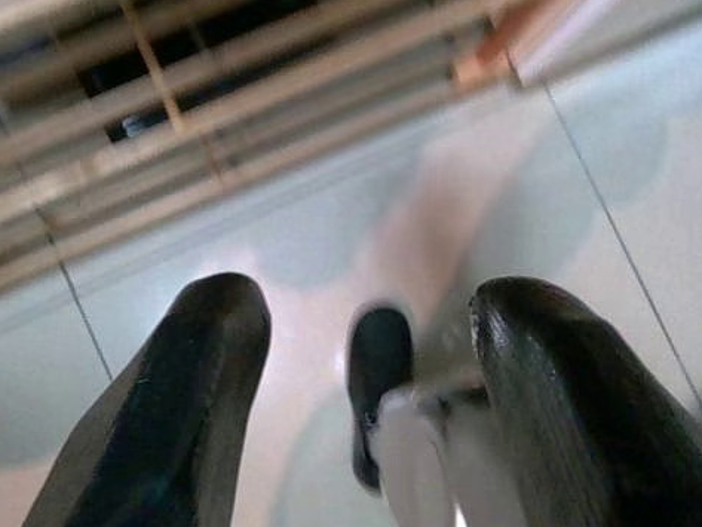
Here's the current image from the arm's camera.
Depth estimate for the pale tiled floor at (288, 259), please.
It's roughly 64.8 cm from the lens.
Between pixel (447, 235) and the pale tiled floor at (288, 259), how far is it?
17.4 cm
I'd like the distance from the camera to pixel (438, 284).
I'd say 66.9 cm.
